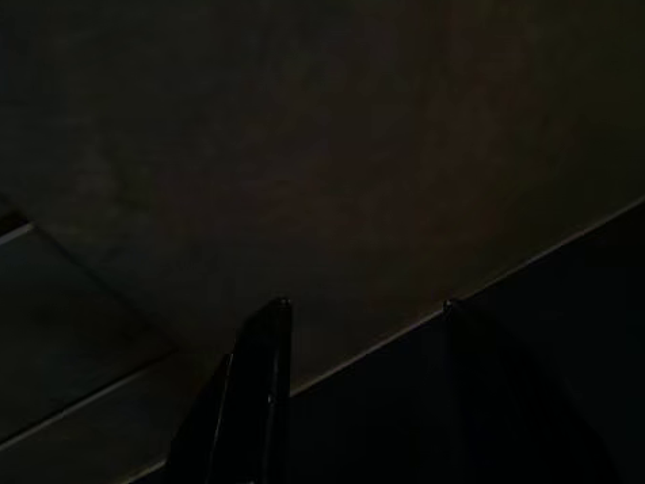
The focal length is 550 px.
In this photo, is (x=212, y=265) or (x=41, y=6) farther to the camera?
(x=212, y=265)

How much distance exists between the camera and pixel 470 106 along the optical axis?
1.554 ft

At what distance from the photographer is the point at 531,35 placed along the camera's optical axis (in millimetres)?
441

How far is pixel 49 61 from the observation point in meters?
0.290

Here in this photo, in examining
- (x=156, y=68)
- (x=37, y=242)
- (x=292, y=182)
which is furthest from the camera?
(x=292, y=182)

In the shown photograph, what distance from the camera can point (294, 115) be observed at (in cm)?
39.4

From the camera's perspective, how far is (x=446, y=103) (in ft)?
1.497

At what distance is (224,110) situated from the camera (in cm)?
36.4

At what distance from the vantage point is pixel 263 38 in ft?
1.105

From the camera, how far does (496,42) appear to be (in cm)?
42.8

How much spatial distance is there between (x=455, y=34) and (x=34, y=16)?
10.94 inches

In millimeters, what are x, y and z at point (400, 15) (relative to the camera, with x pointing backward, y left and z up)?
(-369, -52, 152)

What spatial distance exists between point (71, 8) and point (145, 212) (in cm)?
15.8

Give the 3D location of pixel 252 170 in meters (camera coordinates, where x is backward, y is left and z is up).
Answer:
(-0.417, 0.053, 0.054)

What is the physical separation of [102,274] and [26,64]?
0.612 feet

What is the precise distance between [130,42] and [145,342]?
31.0cm

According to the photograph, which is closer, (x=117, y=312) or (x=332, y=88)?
(x=332, y=88)

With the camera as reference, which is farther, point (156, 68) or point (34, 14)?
point (156, 68)

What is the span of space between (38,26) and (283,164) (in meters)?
0.196

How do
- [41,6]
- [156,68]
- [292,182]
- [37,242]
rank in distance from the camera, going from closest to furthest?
[41,6], [156,68], [37,242], [292,182]

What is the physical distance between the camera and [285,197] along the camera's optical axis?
0.456m

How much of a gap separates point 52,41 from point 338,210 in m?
0.280

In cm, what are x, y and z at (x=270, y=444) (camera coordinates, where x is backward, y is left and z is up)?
(-7.7, 0.7, -2.8)
